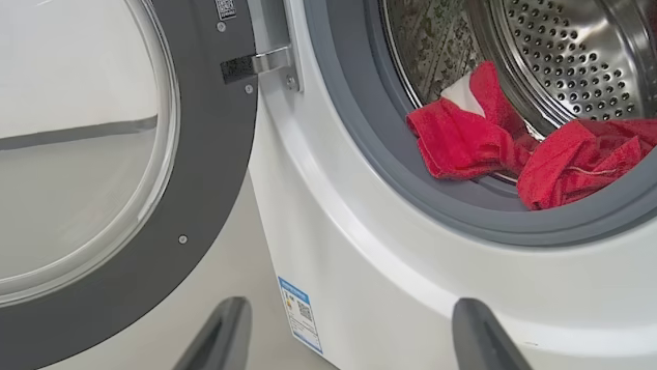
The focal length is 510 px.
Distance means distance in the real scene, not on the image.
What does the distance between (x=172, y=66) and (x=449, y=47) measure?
0.29m

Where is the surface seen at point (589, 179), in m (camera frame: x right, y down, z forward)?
(0.174, -0.003, 0.337)

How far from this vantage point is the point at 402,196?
1.384 feet

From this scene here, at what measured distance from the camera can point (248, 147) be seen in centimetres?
47.2

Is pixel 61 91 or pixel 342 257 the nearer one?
pixel 61 91

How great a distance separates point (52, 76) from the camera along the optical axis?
1.250ft

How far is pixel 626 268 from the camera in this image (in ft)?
0.97

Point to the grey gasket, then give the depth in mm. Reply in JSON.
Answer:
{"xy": [533, 226], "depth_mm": 335}

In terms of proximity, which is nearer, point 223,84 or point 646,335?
point 646,335

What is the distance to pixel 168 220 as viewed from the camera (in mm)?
442

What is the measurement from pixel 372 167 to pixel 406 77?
0.09 meters

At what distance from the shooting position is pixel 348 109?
1.390 ft

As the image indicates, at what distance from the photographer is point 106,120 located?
408 millimetres

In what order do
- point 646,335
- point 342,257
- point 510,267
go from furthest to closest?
point 342,257 → point 510,267 → point 646,335

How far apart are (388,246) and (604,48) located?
1.122 ft

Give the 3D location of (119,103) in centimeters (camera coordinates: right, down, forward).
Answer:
(-16.5, -6.4, 40.8)

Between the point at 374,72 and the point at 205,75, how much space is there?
140 mm

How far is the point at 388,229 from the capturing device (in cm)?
44.8
